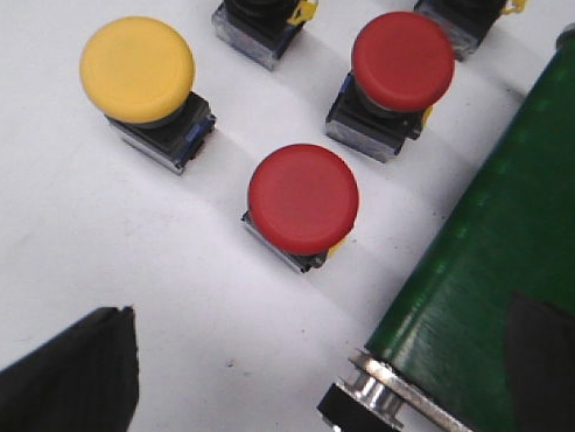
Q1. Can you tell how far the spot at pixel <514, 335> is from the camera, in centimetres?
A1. 11.1 cm

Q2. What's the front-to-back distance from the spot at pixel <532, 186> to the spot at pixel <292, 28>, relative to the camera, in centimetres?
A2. 5.0 cm

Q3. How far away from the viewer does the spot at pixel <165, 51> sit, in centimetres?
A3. 20.2 cm

